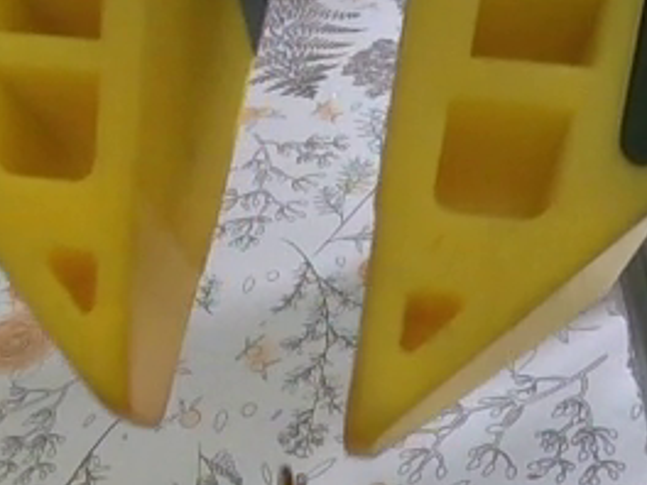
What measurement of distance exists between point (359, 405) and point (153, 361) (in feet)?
0.08

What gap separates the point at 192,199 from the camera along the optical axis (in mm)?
108

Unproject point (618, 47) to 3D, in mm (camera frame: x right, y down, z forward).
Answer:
(24, -16, 82)

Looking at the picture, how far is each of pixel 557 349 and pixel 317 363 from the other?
3.57 inches

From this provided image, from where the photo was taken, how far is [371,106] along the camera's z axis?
0.52m

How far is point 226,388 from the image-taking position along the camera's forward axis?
368 millimetres

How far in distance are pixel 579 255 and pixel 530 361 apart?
28.0 cm

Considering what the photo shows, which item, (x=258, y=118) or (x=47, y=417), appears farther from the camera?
(x=258, y=118)

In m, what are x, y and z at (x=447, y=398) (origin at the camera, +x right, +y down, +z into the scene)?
(0.011, 0.015, 0.089)

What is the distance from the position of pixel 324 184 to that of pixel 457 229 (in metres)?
0.39

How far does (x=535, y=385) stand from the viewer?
0.34 meters

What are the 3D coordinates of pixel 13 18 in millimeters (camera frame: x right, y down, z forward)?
(-30, -21, 91)

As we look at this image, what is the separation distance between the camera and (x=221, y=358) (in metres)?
0.38

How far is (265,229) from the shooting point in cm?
44.9

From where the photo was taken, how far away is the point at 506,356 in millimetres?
90

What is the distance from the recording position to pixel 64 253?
0.293ft

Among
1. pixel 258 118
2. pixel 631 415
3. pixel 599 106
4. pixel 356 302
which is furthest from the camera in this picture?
pixel 258 118

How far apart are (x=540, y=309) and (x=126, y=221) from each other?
38 millimetres

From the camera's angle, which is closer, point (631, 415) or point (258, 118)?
point (631, 415)

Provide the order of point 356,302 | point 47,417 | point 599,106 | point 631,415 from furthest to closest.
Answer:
point 356,302
point 47,417
point 631,415
point 599,106

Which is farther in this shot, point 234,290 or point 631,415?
point 234,290

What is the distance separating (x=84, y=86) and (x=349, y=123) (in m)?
0.43

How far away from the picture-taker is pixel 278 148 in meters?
0.50
